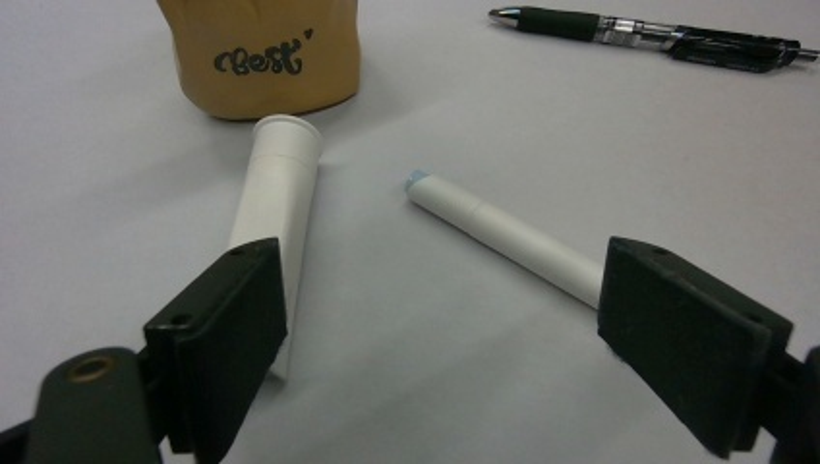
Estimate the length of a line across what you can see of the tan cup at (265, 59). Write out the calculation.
Physical span ≈ 7.2 cm
Edge pixels: (176, 59), (358, 59)
Span in the image = 358 - 176 = 182 px
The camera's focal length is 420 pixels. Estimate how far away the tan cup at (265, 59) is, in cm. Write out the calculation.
Depth = focal length × physical span / span in the image = 420 × 7.2 / 182 = 16.6 cm
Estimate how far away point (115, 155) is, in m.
0.183
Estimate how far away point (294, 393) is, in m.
0.125
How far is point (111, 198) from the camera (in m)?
0.170
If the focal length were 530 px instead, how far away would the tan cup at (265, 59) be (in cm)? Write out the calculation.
Depth = focal length × physical span / span in the image = 530 × 7.2 / 182 = 21.0 cm
